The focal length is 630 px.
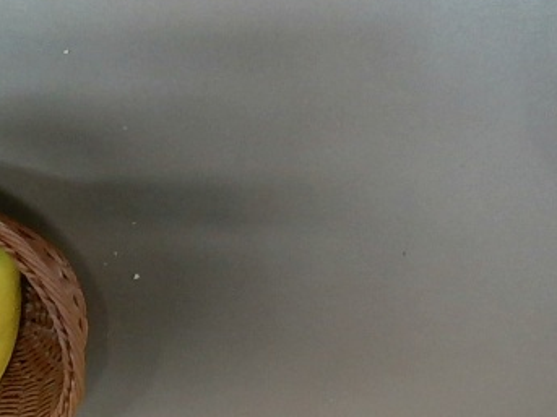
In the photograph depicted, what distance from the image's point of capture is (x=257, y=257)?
49.0 cm

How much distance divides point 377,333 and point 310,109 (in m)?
0.183

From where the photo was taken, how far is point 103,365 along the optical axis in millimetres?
551

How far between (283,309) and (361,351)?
2.82 inches

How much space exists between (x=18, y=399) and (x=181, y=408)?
0.139 metres

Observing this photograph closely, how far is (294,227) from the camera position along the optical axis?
0.476 m

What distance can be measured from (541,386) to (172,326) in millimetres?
302

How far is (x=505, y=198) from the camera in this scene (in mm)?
439

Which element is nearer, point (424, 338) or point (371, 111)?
point (371, 111)

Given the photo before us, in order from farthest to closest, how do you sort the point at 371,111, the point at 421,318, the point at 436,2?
1. the point at 421,318
2. the point at 371,111
3. the point at 436,2

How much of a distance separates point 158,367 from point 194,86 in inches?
9.55

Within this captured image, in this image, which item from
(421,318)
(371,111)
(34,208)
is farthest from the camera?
(34,208)

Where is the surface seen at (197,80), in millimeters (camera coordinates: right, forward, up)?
(-57, 455, 91)

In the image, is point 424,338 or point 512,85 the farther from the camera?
point 424,338

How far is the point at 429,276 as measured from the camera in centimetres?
46.9

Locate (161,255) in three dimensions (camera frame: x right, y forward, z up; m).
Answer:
(-0.092, 0.505, -0.038)

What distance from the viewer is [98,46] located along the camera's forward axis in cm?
46.0

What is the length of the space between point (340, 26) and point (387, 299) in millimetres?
205

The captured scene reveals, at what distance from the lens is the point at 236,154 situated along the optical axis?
1.533ft

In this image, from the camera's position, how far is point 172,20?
1.460 ft

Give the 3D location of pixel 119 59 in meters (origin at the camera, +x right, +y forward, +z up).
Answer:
(-0.113, 0.461, 0.106)

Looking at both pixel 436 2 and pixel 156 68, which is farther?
pixel 156 68

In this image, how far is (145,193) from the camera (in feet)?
1.609
